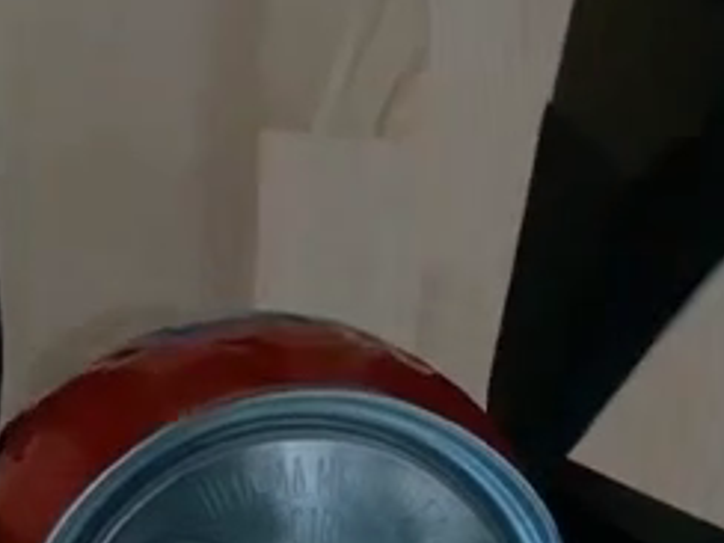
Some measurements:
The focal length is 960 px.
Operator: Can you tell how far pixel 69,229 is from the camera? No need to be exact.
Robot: ~23 cm.
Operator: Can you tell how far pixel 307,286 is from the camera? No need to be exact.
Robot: ~25 cm.
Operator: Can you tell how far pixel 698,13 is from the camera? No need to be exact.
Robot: ~10 cm.
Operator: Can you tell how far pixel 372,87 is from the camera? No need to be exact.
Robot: ~27 cm.
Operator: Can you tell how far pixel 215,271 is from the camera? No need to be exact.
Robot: ~25 cm.
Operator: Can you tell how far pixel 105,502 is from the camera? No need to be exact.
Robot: ~8 cm.
